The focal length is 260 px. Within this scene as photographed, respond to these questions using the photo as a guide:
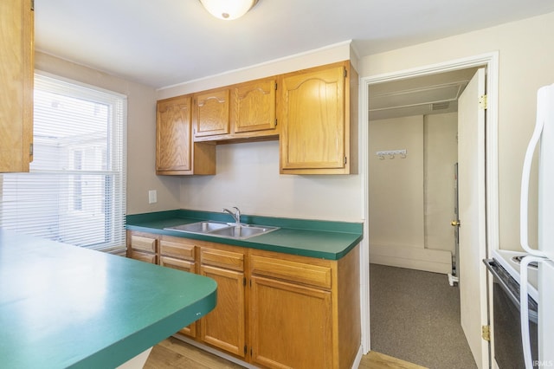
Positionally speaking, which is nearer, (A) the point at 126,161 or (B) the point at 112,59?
(B) the point at 112,59

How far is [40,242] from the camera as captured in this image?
1.45 m

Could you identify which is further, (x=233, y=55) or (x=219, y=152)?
(x=219, y=152)

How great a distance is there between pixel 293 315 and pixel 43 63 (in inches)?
103

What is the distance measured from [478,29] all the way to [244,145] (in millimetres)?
1960

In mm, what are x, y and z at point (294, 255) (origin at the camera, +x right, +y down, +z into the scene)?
(111, 443, 1661)

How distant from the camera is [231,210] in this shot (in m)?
2.67

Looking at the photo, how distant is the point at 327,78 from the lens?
1877mm

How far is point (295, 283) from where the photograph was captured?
1664 mm

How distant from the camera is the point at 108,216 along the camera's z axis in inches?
97.3

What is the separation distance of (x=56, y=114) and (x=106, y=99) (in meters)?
0.44

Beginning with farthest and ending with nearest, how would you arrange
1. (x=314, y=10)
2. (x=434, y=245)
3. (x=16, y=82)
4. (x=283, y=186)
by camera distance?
(x=434, y=245), (x=283, y=186), (x=314, y=10), (x=16, y=82)

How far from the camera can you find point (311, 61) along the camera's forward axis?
6.57ft

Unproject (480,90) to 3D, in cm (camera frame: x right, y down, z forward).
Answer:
(137, -63, 177)

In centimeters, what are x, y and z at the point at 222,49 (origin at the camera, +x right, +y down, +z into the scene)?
(-41, -102, 200)

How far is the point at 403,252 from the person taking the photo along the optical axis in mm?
3988

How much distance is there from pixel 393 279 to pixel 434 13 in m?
3.07

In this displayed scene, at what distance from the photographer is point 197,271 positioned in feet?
6.75

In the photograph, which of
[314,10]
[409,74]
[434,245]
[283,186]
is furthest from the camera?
[434,245]

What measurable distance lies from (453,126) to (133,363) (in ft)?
14.7

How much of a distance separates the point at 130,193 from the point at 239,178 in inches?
42.4

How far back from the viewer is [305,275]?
1624mm

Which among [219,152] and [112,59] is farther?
[219,152]
